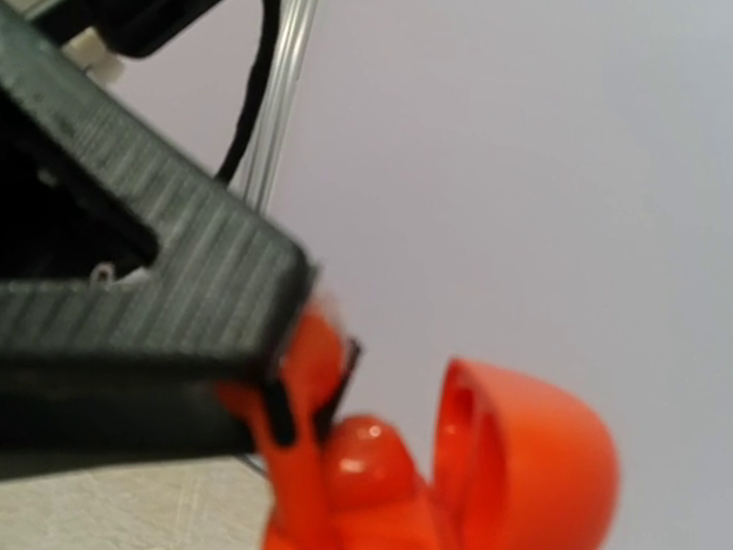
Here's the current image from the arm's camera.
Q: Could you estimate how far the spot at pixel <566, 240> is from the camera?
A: 67.4 centimetres
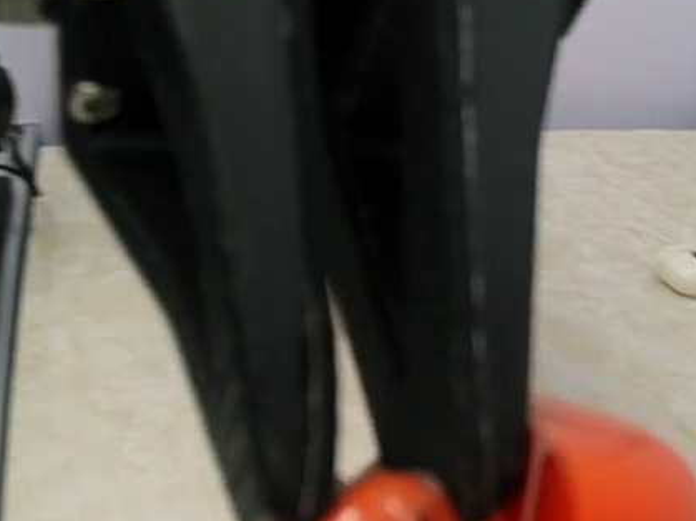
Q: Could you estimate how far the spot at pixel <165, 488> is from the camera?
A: 38.8 centimetres
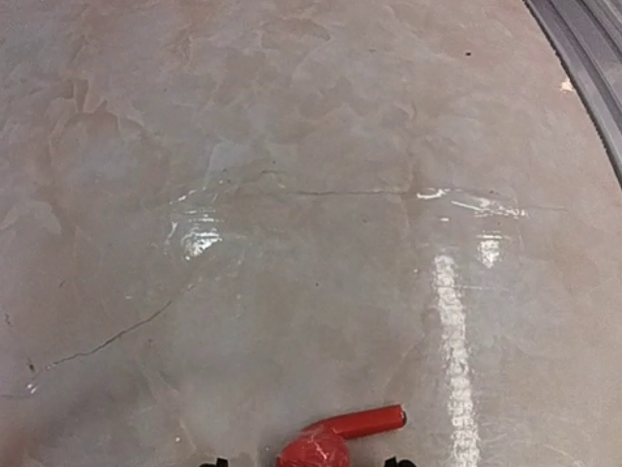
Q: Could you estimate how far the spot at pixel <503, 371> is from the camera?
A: 11.4 centimetres
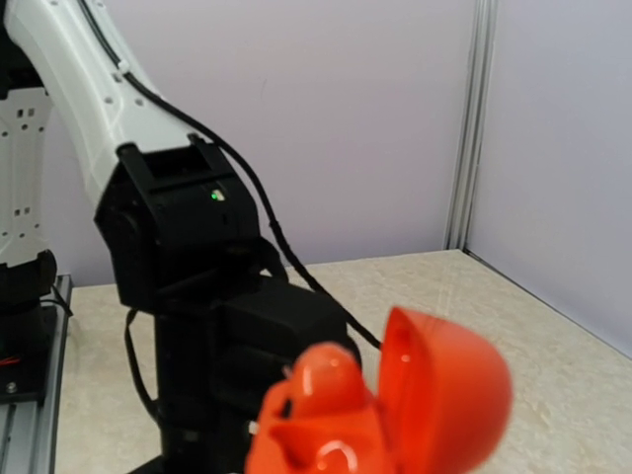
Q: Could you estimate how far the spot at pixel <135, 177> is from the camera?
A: 24.4 centimetres
